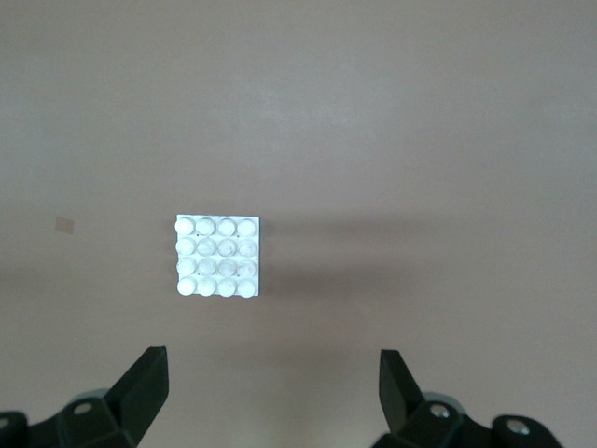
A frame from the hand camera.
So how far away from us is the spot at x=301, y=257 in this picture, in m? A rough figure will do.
0.57 m
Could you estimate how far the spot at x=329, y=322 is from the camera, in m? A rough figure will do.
0.58 m
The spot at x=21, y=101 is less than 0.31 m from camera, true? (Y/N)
N
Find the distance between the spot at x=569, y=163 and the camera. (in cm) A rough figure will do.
54 cm
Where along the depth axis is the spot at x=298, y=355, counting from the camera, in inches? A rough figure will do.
23 in
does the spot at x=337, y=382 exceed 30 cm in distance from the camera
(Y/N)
Y
